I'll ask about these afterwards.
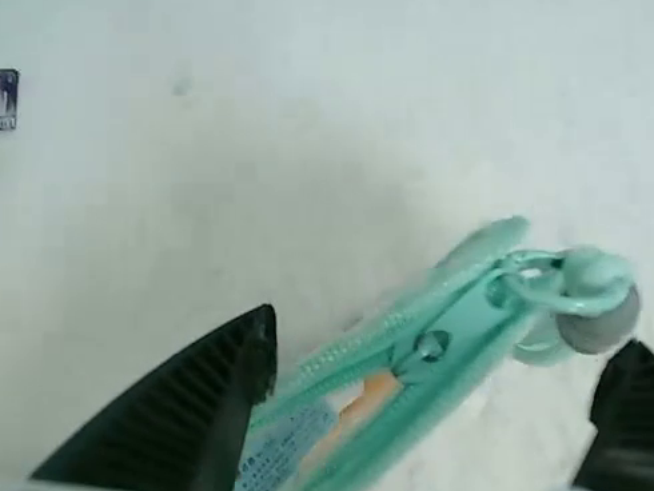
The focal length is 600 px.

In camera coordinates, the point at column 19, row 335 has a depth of 14.9 in.
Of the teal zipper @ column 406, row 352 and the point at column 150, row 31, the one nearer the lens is the teal zipper @ column 406, row 352.
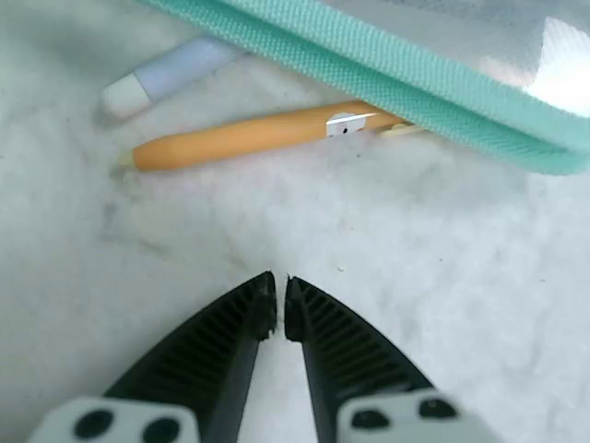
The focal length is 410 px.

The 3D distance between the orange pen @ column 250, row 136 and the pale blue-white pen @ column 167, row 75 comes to 1.4 in.
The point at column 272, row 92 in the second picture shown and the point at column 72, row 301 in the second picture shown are 3.8 in apart.
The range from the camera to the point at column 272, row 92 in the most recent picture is 5.9 in.
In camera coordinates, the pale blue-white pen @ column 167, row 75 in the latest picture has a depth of 5.4 in.
